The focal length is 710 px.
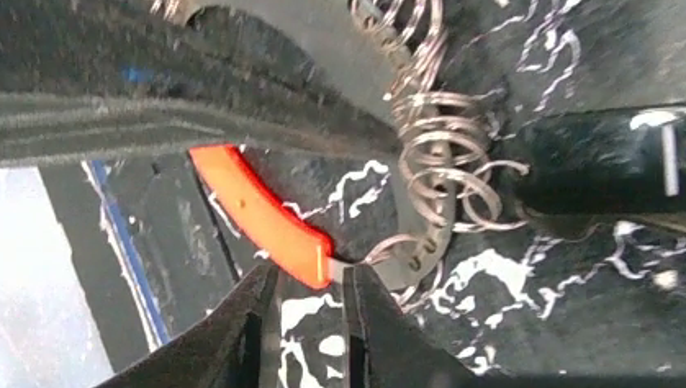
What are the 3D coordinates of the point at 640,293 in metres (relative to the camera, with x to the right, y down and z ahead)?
(0.065, 0.022, 0.155)

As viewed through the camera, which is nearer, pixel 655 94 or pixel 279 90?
pixel 279 90

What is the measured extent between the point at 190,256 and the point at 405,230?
0.371 ft

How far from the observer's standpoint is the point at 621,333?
0.160m

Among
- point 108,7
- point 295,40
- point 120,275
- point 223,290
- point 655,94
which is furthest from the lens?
point 120,275

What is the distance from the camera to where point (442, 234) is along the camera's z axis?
18.9 centimetres

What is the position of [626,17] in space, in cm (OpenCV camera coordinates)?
(5.8, -3.6, 14.5)

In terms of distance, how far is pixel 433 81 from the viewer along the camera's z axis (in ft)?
0.591

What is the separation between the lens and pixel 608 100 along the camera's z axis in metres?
0.151

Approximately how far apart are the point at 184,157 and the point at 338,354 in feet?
0.318

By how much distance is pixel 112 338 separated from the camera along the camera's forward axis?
1.116ft

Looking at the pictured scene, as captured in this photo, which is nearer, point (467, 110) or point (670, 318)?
point (670, 318)

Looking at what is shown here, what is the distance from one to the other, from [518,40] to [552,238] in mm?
47

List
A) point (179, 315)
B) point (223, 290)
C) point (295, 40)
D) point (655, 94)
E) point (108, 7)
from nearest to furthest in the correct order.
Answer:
1. point (108, 7)
2. point (655, 94)
3. point (295, 40)
4. point (223, 290)
5. point (179, 315)

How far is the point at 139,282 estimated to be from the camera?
0.309 m

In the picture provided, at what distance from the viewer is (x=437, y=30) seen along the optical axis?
171 millimetres

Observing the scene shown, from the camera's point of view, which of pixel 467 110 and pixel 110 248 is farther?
pixel 110 248

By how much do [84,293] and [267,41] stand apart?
0.193 m

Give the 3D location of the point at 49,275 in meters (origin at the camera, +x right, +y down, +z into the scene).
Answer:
(-0.156, 0.044, 0.378)

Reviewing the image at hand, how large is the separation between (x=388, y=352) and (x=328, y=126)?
0.111 feet

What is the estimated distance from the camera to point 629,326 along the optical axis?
159mm

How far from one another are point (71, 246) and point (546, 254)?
25.6cm

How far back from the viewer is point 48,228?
364mm
